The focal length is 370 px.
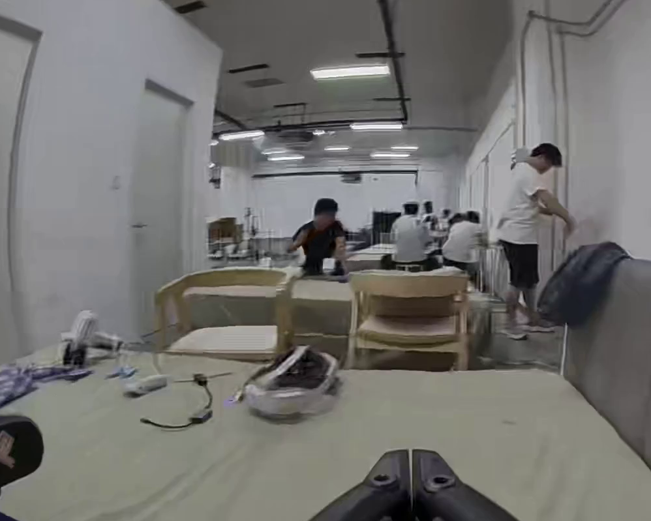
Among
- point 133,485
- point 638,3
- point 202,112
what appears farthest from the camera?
point 202,112

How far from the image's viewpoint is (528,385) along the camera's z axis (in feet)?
2.865

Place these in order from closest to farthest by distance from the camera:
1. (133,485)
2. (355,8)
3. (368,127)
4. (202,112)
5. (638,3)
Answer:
(133,485) → (638,3) → (202,112) → (355,8) → (368,127)

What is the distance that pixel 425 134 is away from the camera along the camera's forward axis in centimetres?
713.8

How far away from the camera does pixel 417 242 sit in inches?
191.45

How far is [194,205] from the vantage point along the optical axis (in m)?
3.955

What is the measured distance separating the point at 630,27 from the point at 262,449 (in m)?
3.856

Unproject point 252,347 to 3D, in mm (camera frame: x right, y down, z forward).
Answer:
(-293, 334, 1426)

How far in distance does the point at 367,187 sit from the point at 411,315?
5.811 m

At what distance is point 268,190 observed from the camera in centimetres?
779.4

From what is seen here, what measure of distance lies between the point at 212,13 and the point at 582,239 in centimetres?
721.7

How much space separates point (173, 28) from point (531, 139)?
3905mm

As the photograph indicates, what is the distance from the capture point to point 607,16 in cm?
237.9

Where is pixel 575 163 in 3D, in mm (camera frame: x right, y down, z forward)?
(2482, -1069, 3124)

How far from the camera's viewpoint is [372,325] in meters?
1.762

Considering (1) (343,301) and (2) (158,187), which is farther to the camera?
(2) (158,187)

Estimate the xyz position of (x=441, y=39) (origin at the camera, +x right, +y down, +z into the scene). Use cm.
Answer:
(197.1, -427.2, 606.8)

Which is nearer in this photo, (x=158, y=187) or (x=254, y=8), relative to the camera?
(x=158, y=187)

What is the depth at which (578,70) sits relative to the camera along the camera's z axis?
117.69 inches

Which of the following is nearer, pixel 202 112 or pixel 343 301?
pixel 343 301

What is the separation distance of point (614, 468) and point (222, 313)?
2247mm

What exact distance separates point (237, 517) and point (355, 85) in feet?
27.344

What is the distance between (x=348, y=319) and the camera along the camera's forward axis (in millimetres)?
2116
